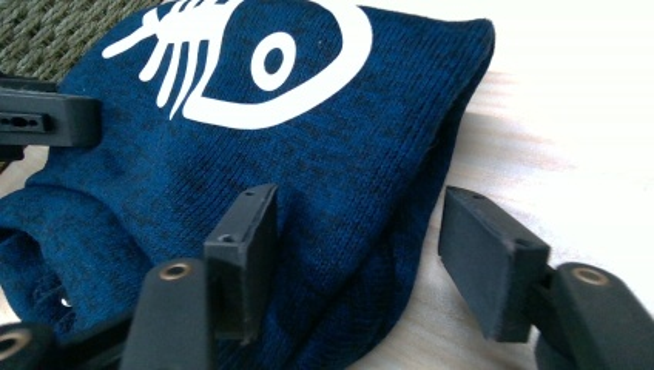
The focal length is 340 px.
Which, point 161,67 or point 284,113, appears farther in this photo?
point 161,67

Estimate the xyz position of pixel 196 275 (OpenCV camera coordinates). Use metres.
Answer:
(-0.024, 0.017, 0.062)

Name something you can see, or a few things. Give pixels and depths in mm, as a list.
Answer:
- garment [324, 154]: 87 mm

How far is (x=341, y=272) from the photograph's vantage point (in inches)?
3.22

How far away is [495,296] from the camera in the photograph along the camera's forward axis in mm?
68

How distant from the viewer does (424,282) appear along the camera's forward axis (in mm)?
107

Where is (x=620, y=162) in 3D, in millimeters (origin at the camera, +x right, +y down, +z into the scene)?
(93, -7, 106)

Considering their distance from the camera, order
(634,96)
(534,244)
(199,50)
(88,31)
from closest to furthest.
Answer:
(534,244), (634,96), (199,50), (88,31)

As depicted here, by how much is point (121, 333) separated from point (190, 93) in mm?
99

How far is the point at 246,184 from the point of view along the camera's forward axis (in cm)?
9.9

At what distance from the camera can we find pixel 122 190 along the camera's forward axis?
0.126 metres

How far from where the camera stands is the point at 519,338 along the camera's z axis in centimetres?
6.9

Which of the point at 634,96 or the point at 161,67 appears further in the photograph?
the point at 161,67

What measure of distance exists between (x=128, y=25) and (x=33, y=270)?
13.1 cm

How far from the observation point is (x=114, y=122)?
0.167 metres

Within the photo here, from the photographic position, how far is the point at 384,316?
9.0 cm

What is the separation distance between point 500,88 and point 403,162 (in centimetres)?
8.3

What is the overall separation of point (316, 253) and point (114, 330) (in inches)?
1.73
